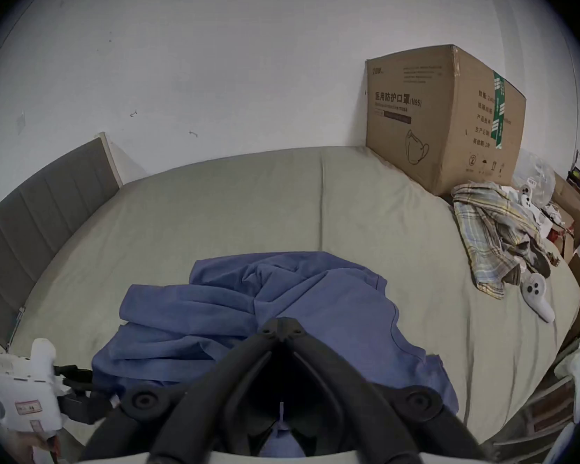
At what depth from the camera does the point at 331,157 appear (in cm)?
81.8

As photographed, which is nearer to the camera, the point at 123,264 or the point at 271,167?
the point at 123,264

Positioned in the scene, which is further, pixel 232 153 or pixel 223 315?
pixel 232 153

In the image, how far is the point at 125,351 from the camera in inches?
7.15

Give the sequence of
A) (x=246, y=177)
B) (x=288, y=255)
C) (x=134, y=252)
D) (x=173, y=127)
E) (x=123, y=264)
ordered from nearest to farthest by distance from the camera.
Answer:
(x=288, y=255), (x=123, y=264), (x=134, y=252), (x=246, y=177), (x=173, y=127)

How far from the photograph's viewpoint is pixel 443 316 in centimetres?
22.7

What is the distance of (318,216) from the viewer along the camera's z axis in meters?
0.452

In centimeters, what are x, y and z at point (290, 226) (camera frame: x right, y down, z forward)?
(0.2, -1.3, 42.8)

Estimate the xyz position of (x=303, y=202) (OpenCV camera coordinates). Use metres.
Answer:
(0.035, -0.077, 0.508)

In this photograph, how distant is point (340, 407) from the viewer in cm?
4.3

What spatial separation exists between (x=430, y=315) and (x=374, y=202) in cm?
32.9

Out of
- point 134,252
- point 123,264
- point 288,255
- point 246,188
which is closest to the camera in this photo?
point 288,255

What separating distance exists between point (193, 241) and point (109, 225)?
17.86 inches

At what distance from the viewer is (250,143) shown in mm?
948

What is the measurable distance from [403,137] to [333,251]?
620mm

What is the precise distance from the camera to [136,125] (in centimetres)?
77.4

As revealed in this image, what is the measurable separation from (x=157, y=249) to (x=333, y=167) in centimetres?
62.7

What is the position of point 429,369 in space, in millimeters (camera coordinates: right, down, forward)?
(169, 161, 159)

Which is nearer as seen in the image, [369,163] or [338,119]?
[369,163]

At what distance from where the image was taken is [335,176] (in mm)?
637

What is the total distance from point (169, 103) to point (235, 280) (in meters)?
1.014

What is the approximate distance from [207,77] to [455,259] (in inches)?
45.44

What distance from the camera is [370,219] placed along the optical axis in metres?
0.432
